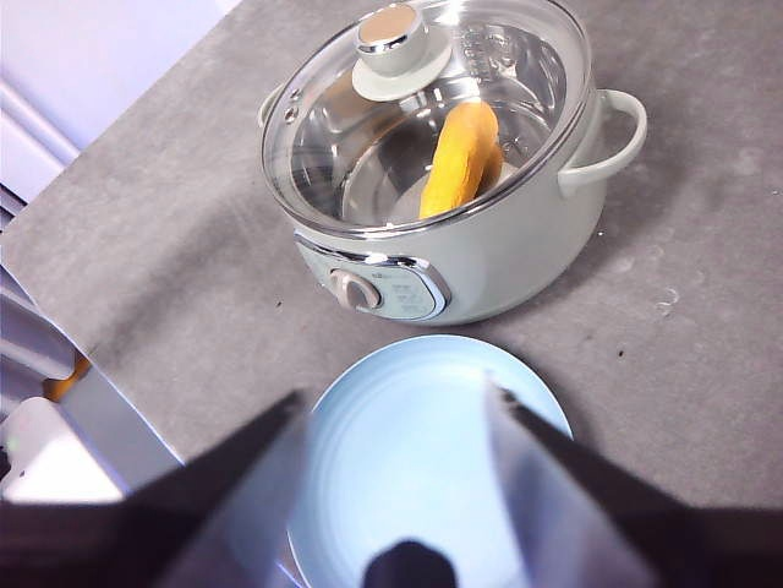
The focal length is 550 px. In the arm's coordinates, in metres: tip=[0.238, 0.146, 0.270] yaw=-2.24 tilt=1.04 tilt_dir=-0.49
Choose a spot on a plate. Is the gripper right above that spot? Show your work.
Plate: at (400, 468)
Where the gripper would land: (519, 581)
Offset right in the picture ≈ -0.074 m
Offset up in the picture ≈ 0.074 m
Picture right, in the arm's axes = (cos(yaw), sin(yaw)) = (cos(-2.24), sin(-2.24)) = (-0.620, -0.784)
Picture up, in the arm's axes = (-sin(yaw), cos(yaw)) = (0.784, -0.620)
Move = offset right * picture right + offset up * picture up = -0.074 * (-0.620, -0.784) + 0.074 * (0.784, -0.620) = (0.104, 0.012) m
Goal = tip + move = (0.238, 0.146) + (0.104, 0.012) = (0.342, 0.158) m
Length of the move = sqrt(0.104^2 + 0.012^2) = 0.105 m
Lined up (within 0.02 m)? 0.105 >= 0.02, so no
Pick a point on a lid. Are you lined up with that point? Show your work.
Lid: at (355, 125)
Where the gripper would land: (519, 581)
Offset right in the picture ≈ -0.089 m
Offset up in the picture ≈ 0.343 m
Picture right, in the arm's axes = (cos(yaw), sin(yaw)) = (cos(-2.24), sin(-2.24)) = (-0.620, -0.784)
Picture up, in the arm's axes = (-sin(yaw), cos(yaw)) = (0.784, -0.620)
Move = offset right * picture right + offset up * picture up = -0.089 * (-0.620, -0.784) + 0.343 * (0.784, -0.620) = (0.324, -0.143) m
Goal = tip + move = (0.238, 0.146) + (0.324, -0.143) = (0.562, 0.003) m
Length of the move = sqrt(0.324^2 + (-0.143)^2) = 0.354 m
Lined up (within 0.02 m)? 0.354 >= 0.02, so no
